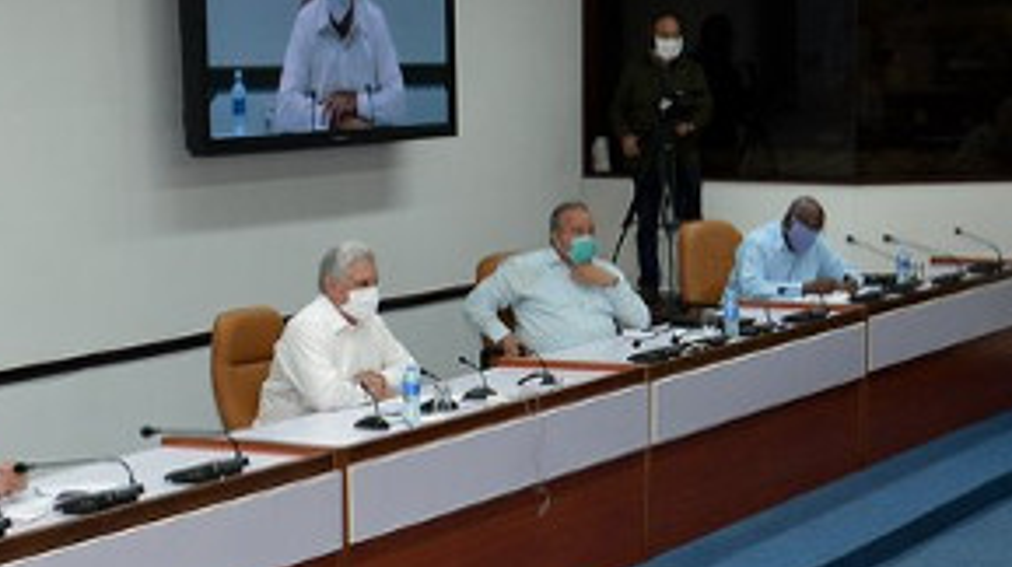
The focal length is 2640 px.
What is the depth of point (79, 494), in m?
6.383
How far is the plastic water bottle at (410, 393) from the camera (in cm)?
783.0
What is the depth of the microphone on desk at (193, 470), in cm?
677.9
